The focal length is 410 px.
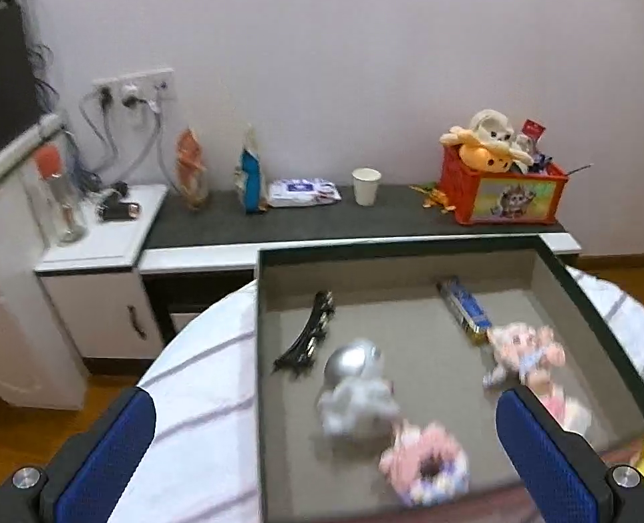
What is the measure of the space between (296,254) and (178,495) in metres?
0.22

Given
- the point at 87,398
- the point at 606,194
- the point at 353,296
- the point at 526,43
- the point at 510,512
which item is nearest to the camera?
the point at 510,512

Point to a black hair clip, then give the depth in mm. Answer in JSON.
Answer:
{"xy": [307, 336], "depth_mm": 331}

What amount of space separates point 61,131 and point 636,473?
1333mm

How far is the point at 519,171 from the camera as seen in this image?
1007mm

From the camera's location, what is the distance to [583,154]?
3.998 feet

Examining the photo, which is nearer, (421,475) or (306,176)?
(421,475)

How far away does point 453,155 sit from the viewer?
1071mm

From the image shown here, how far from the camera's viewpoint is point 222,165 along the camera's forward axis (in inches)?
45.99

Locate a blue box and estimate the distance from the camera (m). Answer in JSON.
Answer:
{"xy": [467, 298], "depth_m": 0.360}

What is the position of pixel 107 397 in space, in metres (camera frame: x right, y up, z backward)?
(-0.652, -0.411, -1.082)

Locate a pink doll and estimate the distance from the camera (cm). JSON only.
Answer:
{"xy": [523, 353], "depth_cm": 27.8}

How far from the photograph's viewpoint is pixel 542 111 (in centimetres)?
112.2

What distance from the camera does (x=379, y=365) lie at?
0.880 feet

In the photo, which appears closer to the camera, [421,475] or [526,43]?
[421,475]

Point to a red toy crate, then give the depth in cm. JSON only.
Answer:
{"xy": [506, 196], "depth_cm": 102.1}

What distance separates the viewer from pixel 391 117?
1.12m

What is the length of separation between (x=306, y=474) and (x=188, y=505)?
8.2cm

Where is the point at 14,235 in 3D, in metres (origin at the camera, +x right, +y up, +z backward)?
(-0.737, 0.067, -0.784)

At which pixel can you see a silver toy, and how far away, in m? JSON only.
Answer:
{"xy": [356, 383], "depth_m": 0.250}

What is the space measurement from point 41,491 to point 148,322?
1.04 metres

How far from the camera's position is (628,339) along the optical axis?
328 millimetres

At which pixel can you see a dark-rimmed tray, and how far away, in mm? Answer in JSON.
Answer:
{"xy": [588, 312], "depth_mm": 300}
